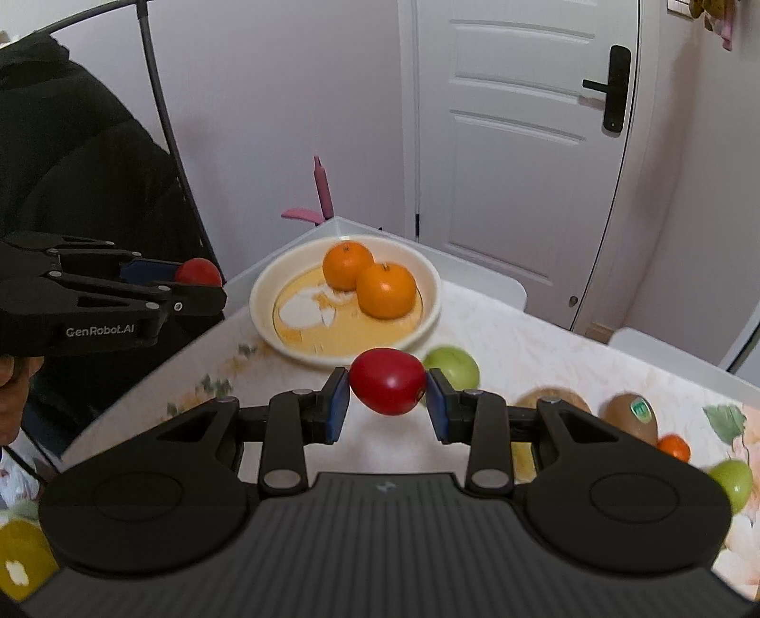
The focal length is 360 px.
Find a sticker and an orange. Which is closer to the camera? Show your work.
Sticker: pixel (640, 408), depth ≈ 22.6 cm
Orange: pixel (346, 258), depth ≈ 38.5 cm
Compare the depths: 22.6 < 38.5
Closer: sticker
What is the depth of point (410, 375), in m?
0.131
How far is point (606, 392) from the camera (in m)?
0.283
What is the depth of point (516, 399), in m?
0.291
